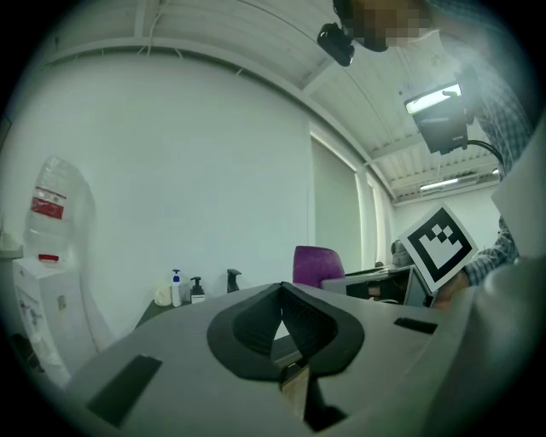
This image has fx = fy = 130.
farther of pixel (304, 111) and pixel (352, 147): pixel (352, 147)
depth to pixel (333, 142): 1.56 m
distance camera to pixel (374, 119): 1.31 m
pixel (319, 107) distance from lens: 1.17 m
depth at pixel (292, 119): 1.17 m
